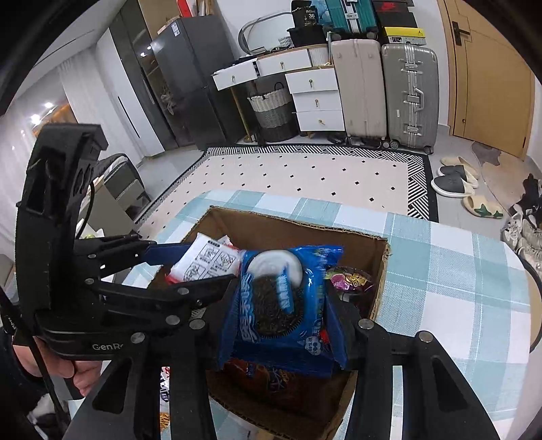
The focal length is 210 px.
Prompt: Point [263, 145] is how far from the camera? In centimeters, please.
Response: 172.5 cm.

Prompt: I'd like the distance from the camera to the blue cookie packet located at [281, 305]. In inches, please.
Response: 4.0 in.

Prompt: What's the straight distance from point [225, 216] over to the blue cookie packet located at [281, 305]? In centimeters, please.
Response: 14.4 cm.

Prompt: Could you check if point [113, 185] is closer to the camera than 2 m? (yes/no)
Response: Yes.

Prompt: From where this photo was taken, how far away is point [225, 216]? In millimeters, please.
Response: 221 mm.

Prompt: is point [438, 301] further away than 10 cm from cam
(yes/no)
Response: Yes.

